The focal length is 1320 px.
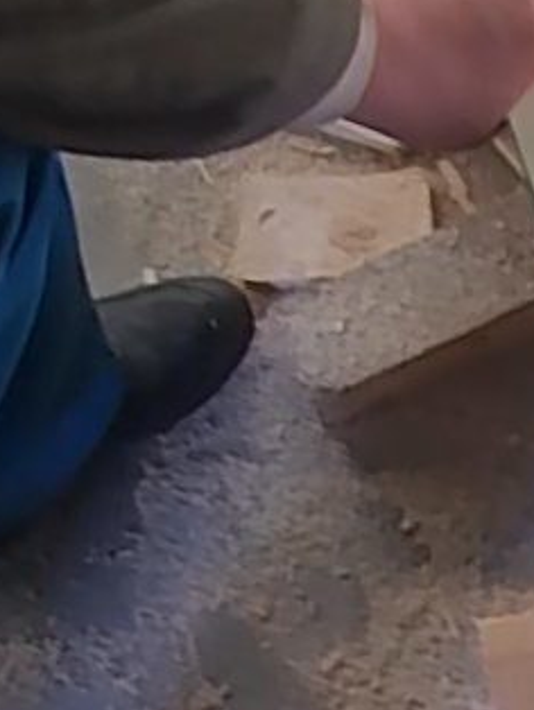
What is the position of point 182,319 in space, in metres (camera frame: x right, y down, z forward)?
(-0.058, -0.024, 0.925)

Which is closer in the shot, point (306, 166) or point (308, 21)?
point (308, 21)

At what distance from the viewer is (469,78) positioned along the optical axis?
579 millimetres

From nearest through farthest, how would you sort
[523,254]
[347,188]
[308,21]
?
[308,21] < [523,254] < [347,188]

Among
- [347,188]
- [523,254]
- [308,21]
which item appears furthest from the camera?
[347,188]

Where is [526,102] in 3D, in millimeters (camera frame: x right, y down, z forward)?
(117, -114, 588)

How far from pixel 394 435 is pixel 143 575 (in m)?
0.196

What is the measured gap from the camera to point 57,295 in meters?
0.749

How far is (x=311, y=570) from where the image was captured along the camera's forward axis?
0.895 m

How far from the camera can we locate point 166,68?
500 mm

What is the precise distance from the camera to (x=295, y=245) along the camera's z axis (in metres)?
0.975

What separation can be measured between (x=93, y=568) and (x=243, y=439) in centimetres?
13.4

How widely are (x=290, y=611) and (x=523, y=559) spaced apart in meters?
0.160

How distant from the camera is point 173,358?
3.001 feet

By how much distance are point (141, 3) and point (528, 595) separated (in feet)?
1.719

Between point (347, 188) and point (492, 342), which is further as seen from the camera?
point (347, 188)

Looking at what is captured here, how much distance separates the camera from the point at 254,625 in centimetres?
88.9

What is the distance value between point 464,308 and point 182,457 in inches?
9.01

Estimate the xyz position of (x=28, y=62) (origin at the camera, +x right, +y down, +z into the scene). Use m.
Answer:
(-0.084, -0.103, 0.476)

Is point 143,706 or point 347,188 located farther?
point 347,188

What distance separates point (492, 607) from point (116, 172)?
433mm

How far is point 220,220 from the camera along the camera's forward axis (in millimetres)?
1004

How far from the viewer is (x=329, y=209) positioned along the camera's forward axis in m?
0.983
